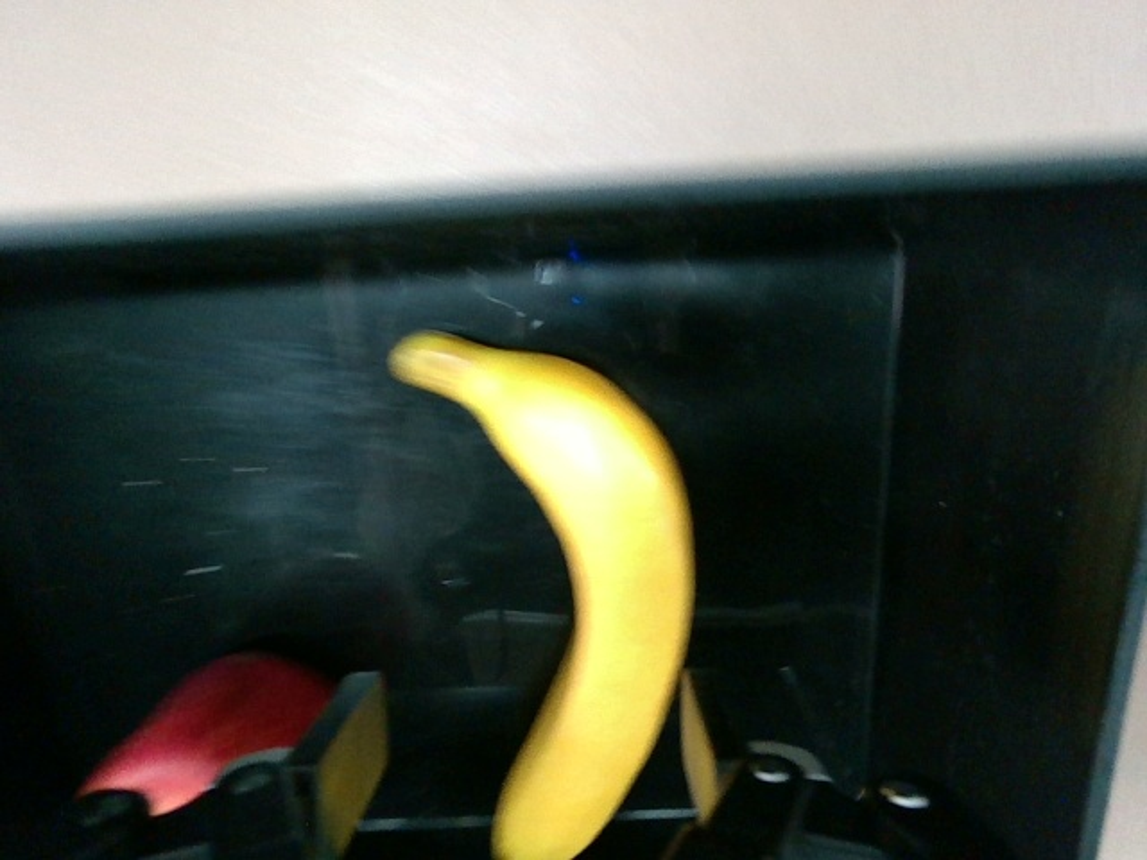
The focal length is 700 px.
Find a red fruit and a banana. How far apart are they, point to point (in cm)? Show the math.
Red fruit: pixel (206, 719), depth ≈ 20.8 cm
Banana: pixel (601, 593), depth ≈ 20.2 cm
Difference in the image plane ≈ 12.5 cm
Depth difference = 20.8 - 20.2 = 0.6 cm
Straight-line distance = √(difference in the image plane² + depth difference²) = √(12.5² + 0.6²) = 12.5 cm
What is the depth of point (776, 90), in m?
0.196
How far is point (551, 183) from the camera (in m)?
0.204
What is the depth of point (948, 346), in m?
0.198
